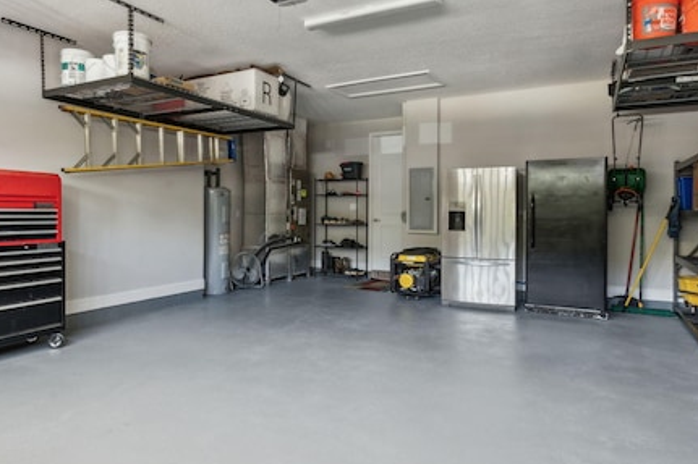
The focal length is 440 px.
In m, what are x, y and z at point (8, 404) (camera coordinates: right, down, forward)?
(-2.12, 1.07, 2.77)

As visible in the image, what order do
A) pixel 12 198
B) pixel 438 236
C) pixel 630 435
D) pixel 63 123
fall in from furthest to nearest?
pixel 438 236
pixel 63 123
pixel 12 198
pixel 630 435

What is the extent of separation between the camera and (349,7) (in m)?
3.54

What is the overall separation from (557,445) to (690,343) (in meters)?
2.77

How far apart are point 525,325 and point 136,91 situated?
4.52m

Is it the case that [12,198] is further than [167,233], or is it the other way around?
[167,233]

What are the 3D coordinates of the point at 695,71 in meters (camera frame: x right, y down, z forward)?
(2.80, -1.31, 3.56)

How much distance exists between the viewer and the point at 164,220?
553 cm

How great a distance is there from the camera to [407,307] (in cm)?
568

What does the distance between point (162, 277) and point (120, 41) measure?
297cm

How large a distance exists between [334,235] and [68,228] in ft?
16.0

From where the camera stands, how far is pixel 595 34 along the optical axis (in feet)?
13.7

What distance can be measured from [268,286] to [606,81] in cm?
562

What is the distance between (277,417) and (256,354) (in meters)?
1.20

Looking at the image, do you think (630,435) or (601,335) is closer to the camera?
(630,435)

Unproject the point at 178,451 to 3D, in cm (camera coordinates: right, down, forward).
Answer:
(-86, 110, 225)

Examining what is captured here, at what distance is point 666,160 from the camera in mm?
5591

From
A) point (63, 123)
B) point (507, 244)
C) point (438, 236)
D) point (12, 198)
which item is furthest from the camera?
point (438, 236)

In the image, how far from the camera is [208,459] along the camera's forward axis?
2.18 meters

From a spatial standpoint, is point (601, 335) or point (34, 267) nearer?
point (34, 267)

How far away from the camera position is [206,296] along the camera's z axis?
624cm

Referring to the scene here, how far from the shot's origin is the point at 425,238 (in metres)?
7.30

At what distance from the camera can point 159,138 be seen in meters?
5.19
